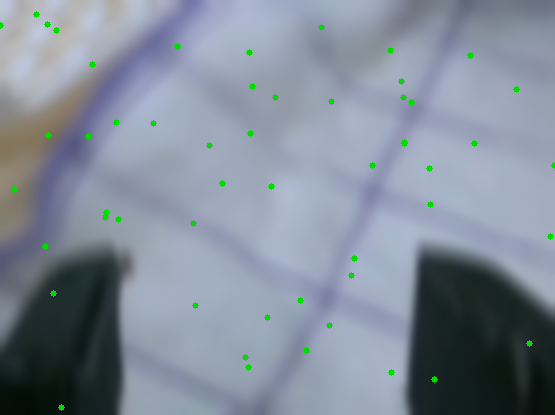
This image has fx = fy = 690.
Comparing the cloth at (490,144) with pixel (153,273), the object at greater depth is the cloth at (490,144).
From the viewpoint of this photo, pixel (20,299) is 17.8 cm away.
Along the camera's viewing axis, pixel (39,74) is 21.6 cm out.
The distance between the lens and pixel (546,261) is 20.8 cm.
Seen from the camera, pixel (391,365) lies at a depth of 18.0 cm.
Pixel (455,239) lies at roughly 20.9 cm from the camera.
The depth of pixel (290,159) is 22.2 cm.
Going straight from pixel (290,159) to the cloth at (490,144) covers 6.8 cm.
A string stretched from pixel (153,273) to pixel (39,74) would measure 7.9 cm.
